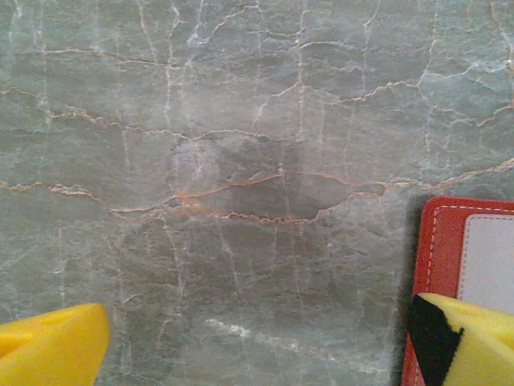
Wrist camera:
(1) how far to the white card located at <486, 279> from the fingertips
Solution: 0.085 m.
